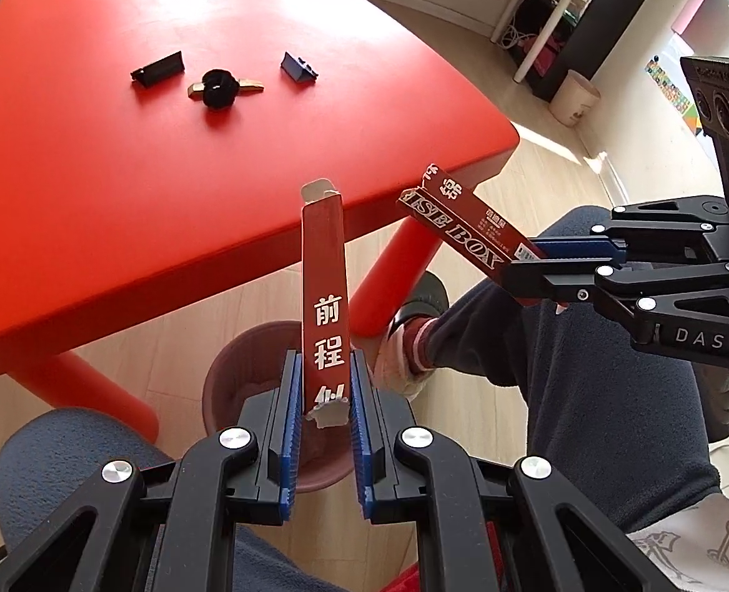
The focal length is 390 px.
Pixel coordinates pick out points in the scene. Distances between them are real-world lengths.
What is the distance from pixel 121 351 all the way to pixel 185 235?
1.694 feet

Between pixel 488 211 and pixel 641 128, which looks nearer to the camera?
pixel 488 211

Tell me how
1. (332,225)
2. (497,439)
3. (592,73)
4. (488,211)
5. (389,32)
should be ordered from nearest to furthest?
(332,225) → (488,211) → (389,32) → (497,439) → (592,73)

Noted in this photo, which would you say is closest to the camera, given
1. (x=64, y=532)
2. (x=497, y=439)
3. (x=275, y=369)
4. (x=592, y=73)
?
(x=64, y=532)

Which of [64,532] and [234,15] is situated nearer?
[64,532]

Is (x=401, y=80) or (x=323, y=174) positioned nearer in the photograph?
(x=323, y=174)

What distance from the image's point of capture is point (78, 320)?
0.160 metres

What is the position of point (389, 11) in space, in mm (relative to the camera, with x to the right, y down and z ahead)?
(166, -1424, 1552)

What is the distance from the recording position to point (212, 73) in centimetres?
23.2

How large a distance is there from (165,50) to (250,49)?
0.081 meters

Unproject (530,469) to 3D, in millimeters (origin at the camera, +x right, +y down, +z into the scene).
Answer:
(36, 37, 71)

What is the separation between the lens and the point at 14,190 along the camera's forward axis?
16.1 centimetres

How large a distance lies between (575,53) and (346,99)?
1700 millimetres

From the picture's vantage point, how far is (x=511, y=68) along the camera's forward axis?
163.7cm

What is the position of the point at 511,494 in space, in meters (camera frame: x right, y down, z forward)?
(0.032, 0.042, 0.070)

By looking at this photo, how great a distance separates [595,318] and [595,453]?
3.78 inches

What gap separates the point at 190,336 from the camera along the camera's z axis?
62.6 centimetres

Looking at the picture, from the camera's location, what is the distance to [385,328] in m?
0.711

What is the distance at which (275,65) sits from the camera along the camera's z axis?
28.4 cm

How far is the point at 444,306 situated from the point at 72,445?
2.192 feet

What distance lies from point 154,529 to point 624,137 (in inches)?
71.55

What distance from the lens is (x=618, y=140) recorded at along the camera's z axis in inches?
51.06

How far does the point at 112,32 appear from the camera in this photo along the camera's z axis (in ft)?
0.836
